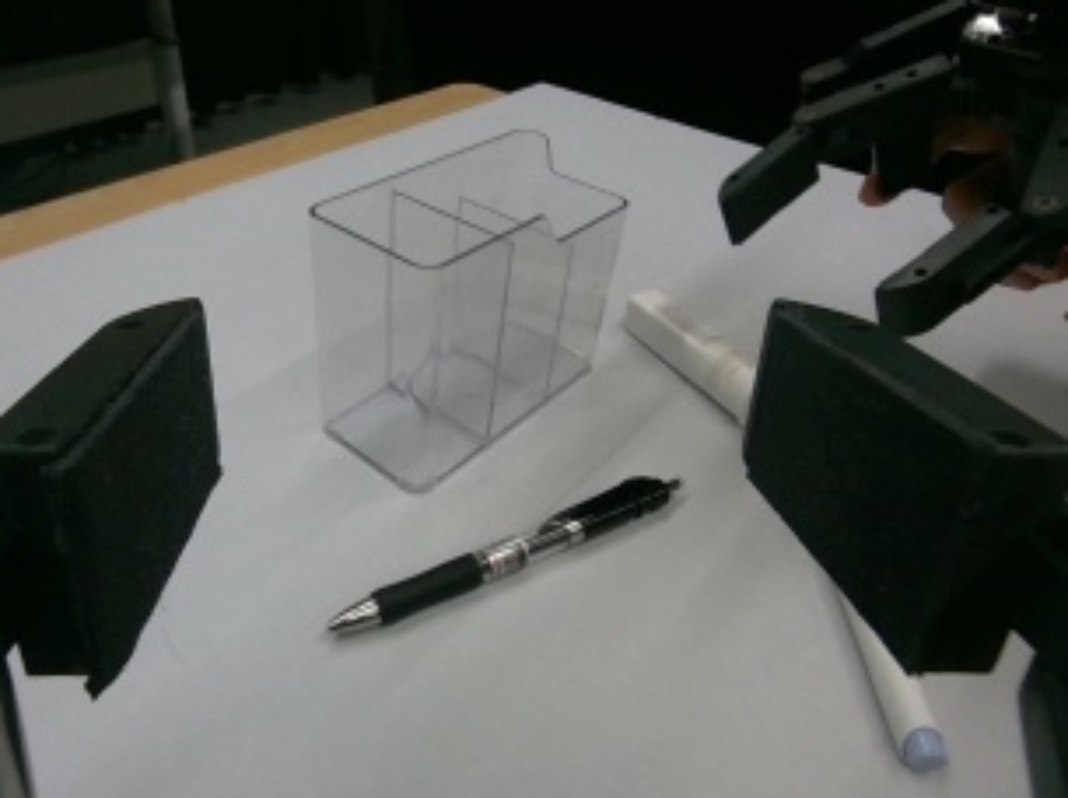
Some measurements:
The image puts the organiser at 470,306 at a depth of 261 millimetres.
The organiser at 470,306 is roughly 133 millimetres across.
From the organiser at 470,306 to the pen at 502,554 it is 87 millimetres.
